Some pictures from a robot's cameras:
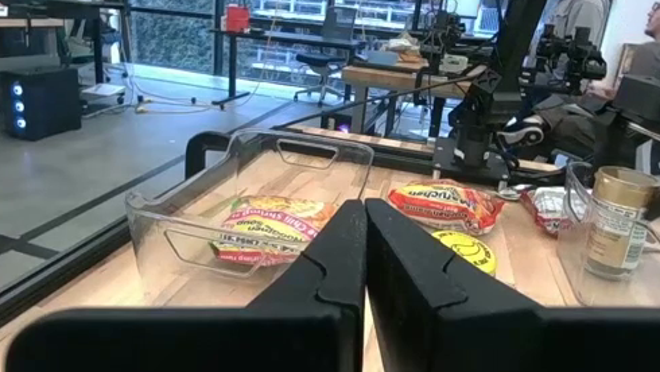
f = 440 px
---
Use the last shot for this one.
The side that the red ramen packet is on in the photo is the right.
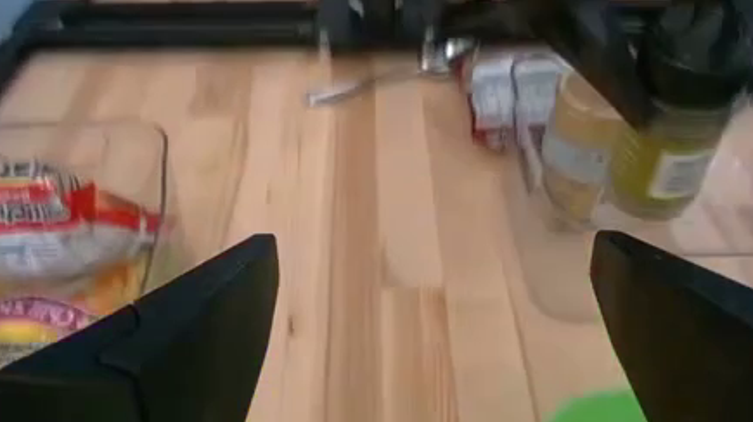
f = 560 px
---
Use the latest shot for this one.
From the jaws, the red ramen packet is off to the left as seen in the photo.
